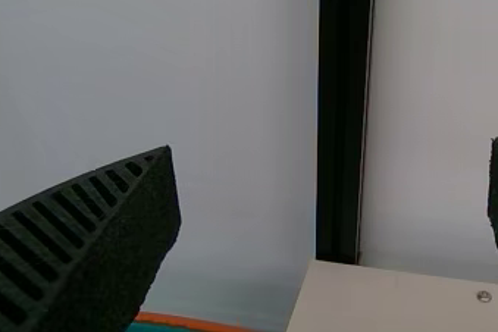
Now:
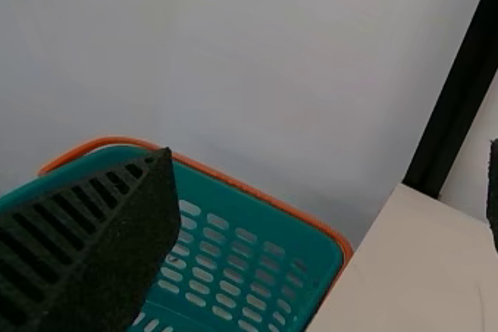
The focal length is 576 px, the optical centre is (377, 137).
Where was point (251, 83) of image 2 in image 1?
hidden
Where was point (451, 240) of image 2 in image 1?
[376, 307]
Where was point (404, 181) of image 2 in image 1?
[316, 256]
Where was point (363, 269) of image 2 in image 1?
out of view
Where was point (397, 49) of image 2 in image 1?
[263, 127]
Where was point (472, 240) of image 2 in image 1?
[398, 298]
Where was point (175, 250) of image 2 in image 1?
out of view
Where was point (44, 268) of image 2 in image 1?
on the gripper
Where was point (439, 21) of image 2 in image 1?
[294, 88]
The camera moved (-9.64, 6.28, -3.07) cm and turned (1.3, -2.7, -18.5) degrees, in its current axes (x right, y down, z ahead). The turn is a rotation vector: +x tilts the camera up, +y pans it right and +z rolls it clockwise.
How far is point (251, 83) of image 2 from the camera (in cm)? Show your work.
Match in image 1: hidden, so can't triangulate
Depth: about 65.0 cm
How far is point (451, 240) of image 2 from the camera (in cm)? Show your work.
Match in image 1: (376, 307)
Lens distortion: small
Corrected for the turn = (376, 307) rotated by (-1.3, 2.7, 18.5) degrees = (346, 316)
Disparity in x = 346 - 451 = -105 px
Pixels from centre = 346 - 377 = -31 px
Depth = (focal length * move right - pixels from centre * move ahead) / disparity = (576 * (-9.64) - (-31) * (-3.07)) / (-105) = (-5552.64 - 95.17) / (-105) = -5647.81 / (-105) = 53.8 cm
